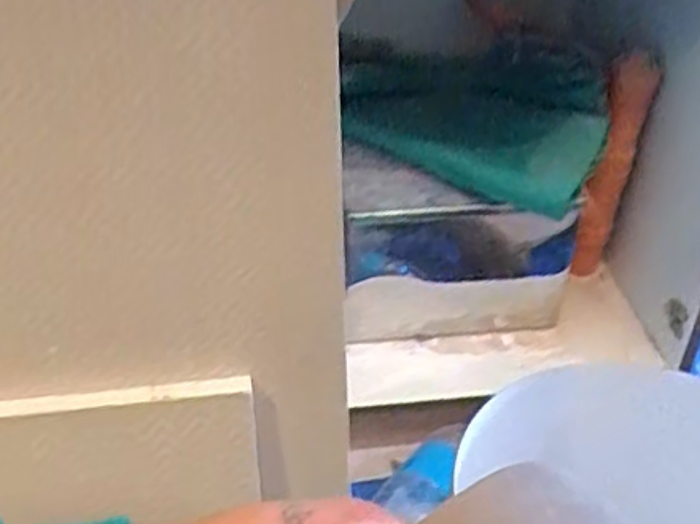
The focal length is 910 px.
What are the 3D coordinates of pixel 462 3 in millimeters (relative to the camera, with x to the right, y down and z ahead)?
(166, -381, 1333)

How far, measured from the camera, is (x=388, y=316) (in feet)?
4.485

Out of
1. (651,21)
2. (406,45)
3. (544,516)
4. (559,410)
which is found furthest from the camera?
(406,45)

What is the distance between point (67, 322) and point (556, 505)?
0.941 feet

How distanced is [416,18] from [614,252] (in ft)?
1.571

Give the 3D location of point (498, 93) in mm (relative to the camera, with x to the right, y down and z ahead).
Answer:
(223, -252, 1353)

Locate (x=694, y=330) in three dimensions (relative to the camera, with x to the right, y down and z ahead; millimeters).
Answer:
(481, 95, 1268)

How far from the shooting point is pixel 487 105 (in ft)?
4.461

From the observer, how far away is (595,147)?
1.277m

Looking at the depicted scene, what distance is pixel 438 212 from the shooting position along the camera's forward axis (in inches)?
49.69

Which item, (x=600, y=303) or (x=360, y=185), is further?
(x=600, y=303)

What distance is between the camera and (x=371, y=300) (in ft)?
4.492

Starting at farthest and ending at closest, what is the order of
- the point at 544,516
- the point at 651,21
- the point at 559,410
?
the point at 651,21 > the point at 559,410 > the point at 544,516

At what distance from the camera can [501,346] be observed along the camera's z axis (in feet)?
4.497

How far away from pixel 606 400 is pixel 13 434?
54.2 cm

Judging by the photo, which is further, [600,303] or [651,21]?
[600,303]

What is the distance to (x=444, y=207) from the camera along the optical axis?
1257 millimetres

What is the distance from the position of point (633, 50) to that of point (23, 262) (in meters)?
1.001

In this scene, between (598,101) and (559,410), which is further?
(598,101)

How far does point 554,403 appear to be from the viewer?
2.758 ft

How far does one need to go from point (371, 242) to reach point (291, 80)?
3.009 feet

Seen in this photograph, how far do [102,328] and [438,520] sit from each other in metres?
0.257

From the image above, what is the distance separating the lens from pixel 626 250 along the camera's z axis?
1.407m
